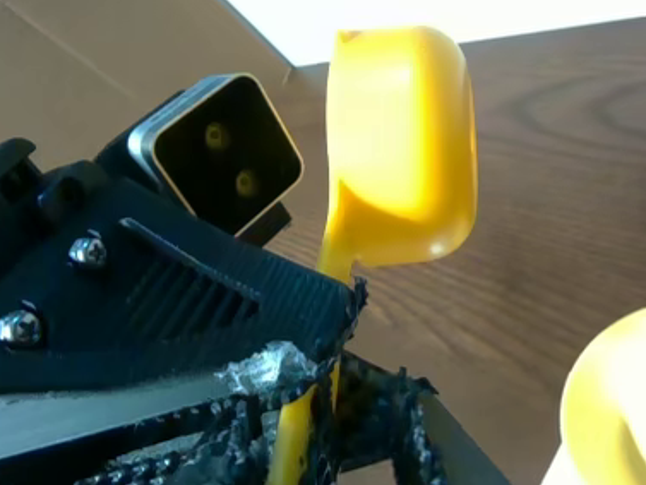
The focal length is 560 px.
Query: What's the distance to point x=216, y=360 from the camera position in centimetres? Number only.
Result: 8.6
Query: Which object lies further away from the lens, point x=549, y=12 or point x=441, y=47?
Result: point x=549, y=12
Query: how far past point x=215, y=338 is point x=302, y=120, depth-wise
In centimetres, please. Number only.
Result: 76.7
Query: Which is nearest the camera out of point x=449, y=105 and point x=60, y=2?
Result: point x=449, y=105
